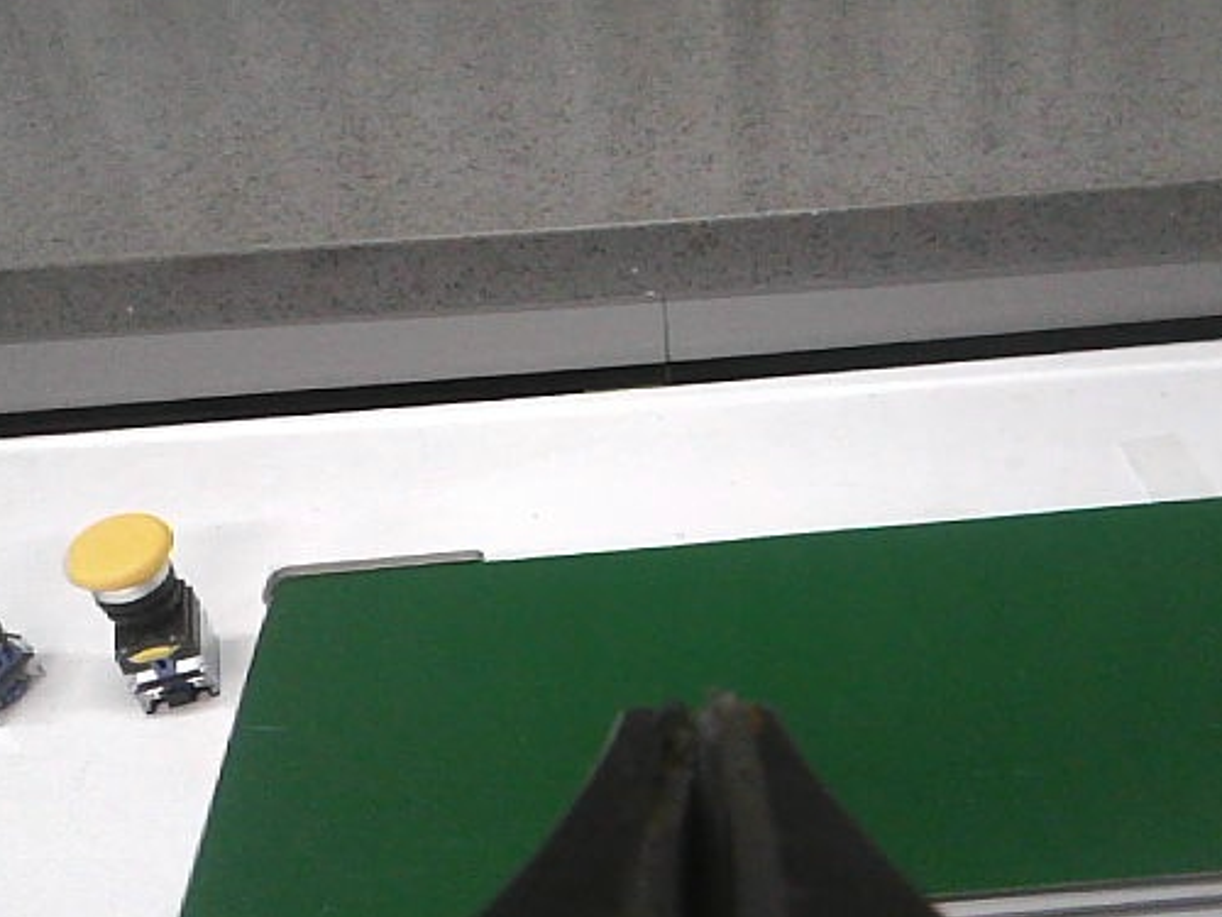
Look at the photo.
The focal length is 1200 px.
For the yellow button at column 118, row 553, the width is 3.6 cm.
